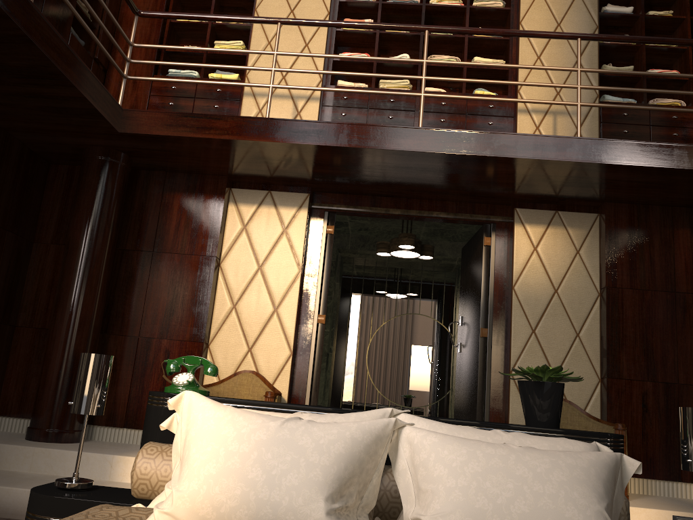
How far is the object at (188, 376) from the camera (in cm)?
207.8
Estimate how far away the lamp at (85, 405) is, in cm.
181.5
